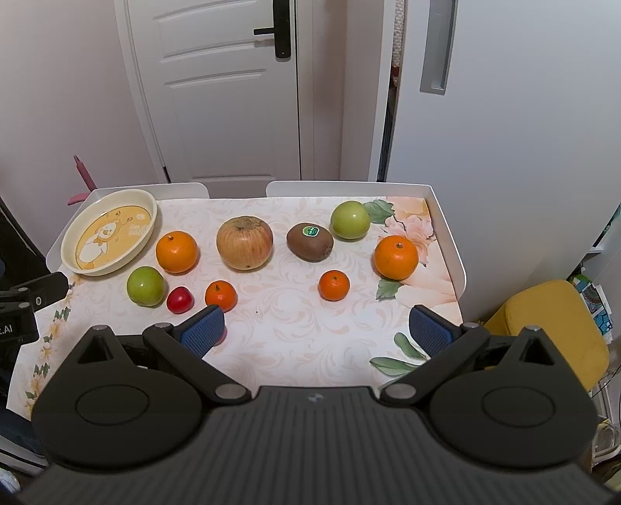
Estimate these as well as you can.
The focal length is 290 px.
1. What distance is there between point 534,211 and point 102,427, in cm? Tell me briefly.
About 82.7 cm, straight-line.
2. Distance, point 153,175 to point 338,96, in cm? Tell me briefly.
Straight line: 106.9 cm.
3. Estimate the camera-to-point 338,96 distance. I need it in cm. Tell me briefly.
About 116.6 cm from the camera.
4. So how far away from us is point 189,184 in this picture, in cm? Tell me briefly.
46.8 cm from the camera.
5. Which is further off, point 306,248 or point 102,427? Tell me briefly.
That would be point 306,248.
